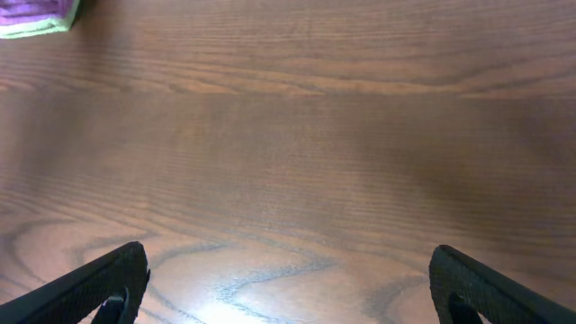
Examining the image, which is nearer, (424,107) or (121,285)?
(121,285)

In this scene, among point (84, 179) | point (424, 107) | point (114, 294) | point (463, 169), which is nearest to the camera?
point (114, 294)

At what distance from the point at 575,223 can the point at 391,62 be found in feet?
0.73

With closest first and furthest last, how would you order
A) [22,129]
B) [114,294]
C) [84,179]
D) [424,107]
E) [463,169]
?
[114,294]
[463,169]
[424,107]
[84,179]
[22,129]

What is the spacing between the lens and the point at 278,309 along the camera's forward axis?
0.27m

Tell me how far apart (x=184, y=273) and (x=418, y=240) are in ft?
0.76

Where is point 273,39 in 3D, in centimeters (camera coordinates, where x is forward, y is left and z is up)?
(37.6, 1.6, 15.7)

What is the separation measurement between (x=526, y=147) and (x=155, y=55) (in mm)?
455

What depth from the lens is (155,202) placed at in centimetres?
33.6

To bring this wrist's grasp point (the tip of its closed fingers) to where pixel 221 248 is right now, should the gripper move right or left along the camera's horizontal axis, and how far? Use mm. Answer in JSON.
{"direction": "left", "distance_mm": 65}

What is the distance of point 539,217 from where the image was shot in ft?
0.82

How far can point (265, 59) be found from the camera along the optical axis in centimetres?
36.8

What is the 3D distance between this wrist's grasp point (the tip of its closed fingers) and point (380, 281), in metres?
0.20

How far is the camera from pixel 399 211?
0.28 metres

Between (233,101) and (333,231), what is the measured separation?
19.4cm

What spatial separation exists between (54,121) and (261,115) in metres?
0.31

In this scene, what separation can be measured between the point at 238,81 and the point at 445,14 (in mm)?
256

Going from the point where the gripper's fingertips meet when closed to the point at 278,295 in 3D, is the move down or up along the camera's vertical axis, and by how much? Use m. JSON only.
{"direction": "down", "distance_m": 0.093}

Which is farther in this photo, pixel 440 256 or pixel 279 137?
pixel 279 137

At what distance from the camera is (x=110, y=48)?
1.442ft

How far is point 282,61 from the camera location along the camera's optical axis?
36.1 centimetres

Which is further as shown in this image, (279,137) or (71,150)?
(71,150)

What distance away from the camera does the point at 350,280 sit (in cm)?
26.6

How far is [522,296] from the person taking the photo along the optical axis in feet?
0.20

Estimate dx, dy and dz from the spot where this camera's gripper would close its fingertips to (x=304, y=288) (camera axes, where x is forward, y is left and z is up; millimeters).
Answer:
(178, -18, -84)

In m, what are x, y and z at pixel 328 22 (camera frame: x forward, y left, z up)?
(0.366, -0.054, 0.175)

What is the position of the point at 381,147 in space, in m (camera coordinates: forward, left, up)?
(0.300, -0.098, 0.014)
